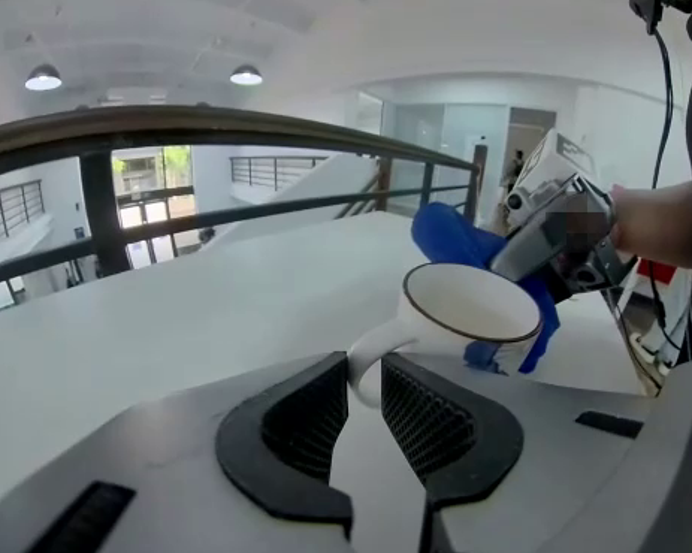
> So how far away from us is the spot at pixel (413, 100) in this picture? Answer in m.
It's 3.684 meters away.
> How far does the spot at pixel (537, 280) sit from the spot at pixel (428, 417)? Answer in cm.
About 15.6 centimeters.
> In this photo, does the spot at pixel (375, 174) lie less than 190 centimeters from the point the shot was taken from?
no
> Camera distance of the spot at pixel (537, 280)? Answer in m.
The camera is 0.153 meters from the spot at pixel (537, 280).
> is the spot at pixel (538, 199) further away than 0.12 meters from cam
yes
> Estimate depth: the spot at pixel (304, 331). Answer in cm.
That's 22.8 centimeters.
